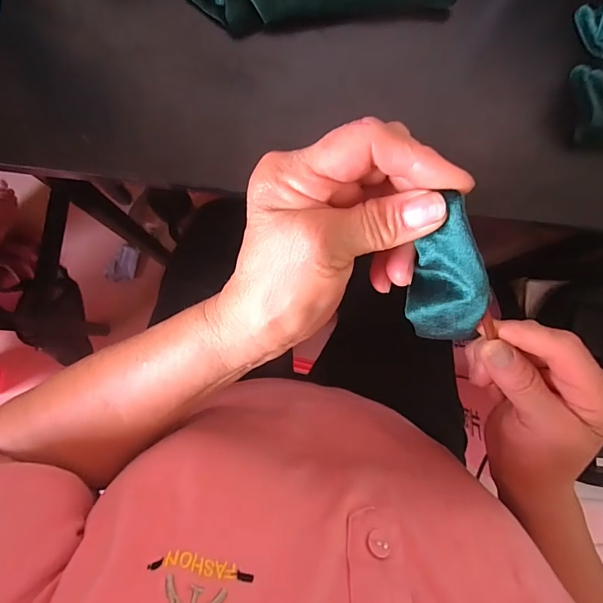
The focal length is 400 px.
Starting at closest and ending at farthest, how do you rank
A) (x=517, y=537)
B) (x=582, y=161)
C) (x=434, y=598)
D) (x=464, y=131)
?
(x=434, y=598)
(x=517, y=537)
(x=582, y=161)
(x=464, y=131)

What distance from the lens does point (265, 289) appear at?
0.181m

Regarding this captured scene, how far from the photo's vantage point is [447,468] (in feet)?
0.949

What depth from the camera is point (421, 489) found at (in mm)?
254

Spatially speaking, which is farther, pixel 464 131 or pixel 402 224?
pixel 464 131

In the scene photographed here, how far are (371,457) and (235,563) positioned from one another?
0.413 ft

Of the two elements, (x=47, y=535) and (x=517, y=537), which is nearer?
(x=47, y=535)

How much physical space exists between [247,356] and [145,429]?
0.288 ft

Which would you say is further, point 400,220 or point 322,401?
point 322,401

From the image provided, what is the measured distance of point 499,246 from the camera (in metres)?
0.710

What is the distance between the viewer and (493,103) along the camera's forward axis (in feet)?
1.296

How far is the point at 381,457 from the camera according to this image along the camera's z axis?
10.98 inches

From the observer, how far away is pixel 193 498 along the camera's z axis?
198mm

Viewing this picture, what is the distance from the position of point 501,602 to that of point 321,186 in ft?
0.729

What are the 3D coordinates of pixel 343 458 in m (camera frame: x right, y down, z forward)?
(0.027, 0.102, 0.263)

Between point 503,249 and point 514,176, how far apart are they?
1.138 ft

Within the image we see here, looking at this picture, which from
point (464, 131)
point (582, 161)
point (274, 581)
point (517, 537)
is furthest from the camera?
point (464, 131)

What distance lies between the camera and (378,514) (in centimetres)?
22.4

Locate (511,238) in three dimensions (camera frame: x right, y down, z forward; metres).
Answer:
(0.365, -0.112, 0.691)

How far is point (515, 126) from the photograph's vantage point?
15.24 inches

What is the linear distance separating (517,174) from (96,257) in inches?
38.55

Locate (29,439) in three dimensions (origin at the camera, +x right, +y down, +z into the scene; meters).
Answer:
(-0.168, 0.084, 0.246)

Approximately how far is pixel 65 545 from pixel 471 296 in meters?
0.235
